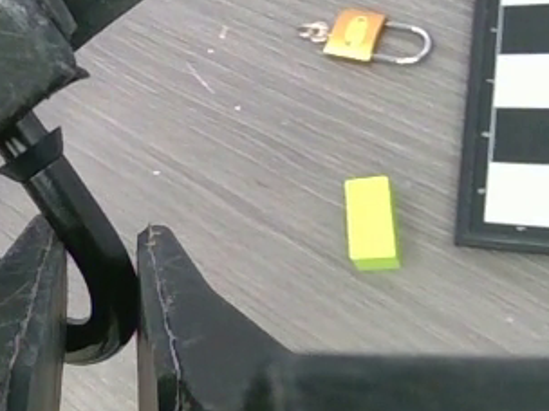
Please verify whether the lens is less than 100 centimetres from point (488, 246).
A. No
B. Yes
B
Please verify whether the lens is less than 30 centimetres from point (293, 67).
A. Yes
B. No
B
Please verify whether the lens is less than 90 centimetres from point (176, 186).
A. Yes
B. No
A
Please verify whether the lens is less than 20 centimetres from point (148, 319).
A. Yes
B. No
A
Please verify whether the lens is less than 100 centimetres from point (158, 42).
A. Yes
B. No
A
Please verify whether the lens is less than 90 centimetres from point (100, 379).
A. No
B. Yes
B
